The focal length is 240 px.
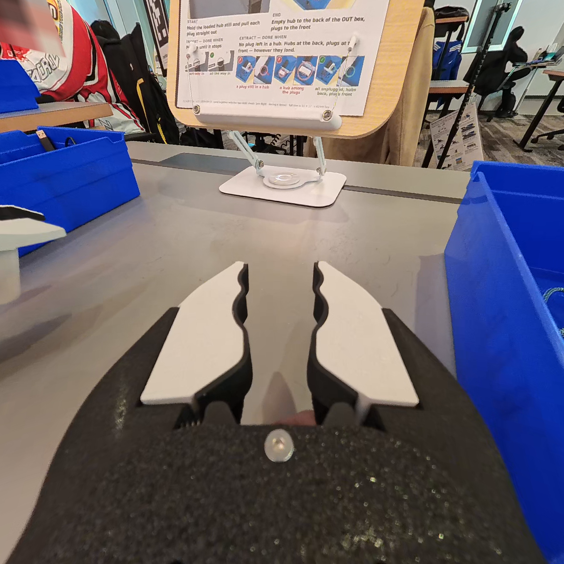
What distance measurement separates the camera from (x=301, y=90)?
30.9 centimetres

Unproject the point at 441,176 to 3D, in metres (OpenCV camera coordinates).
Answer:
(0.329, -0.217, 0.486)

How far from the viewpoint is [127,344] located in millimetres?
210

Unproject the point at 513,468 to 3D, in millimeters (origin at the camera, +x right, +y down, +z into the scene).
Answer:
(98, 79, 101)

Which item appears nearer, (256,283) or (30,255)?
(256,283)

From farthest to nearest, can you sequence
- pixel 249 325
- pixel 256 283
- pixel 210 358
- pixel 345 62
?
pixel 345 62
pixel 256 283
pixel 249 325
pixel 210 358

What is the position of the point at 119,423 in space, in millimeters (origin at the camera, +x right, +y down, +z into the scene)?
(-39, 34, 56)

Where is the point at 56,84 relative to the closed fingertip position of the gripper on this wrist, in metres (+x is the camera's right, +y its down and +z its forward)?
(-0.786, -0.680, 0.682)

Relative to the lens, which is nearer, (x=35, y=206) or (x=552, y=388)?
(x=552, y=388)

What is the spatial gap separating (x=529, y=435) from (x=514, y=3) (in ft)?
6.812

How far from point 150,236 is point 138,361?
0.323 meters

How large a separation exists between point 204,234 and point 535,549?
36.1cm

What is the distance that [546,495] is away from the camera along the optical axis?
0.267 ft

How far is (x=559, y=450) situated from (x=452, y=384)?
0.054 metres

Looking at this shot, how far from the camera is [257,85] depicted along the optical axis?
0.324 m

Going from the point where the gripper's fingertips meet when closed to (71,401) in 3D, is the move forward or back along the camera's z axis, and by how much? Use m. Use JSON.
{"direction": "forward", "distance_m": 0.032}

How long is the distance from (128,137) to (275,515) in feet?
4.653

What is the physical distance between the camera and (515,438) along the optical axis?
0.102 meters

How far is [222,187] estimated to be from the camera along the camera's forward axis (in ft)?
1.526

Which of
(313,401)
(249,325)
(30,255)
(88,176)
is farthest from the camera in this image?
(88,176)

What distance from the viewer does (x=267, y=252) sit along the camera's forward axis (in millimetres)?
308

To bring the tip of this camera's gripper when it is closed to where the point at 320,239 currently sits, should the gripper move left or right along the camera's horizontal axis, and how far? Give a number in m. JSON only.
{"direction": "right", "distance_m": 0.053}

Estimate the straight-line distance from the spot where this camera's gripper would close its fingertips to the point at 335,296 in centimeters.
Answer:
5.3

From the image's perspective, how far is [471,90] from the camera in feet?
4.413

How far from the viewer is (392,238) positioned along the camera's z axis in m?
0.324

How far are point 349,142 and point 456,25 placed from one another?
2.496m

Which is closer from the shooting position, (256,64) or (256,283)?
(256,283)
